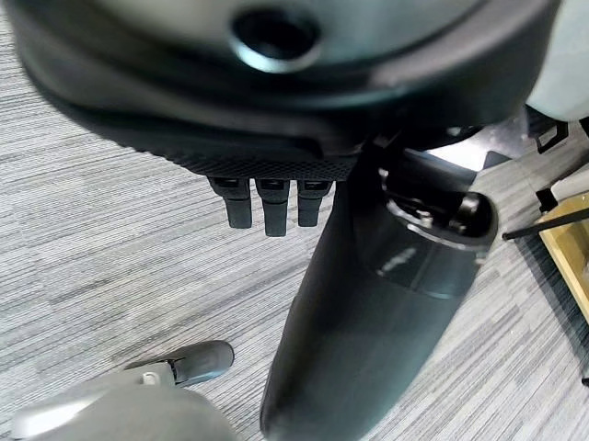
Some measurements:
1. Which one is less deep in the scene, the point at [523, 148] or the point at [456, 404]?
point at [523, 148]
2. Out of the point at [553, 49] and the point at [172, 298], which is closer in?
point at [172, 298]
3. For this image, determine the depth of the point at [38, 211]. (in m) Digits only.
0.486
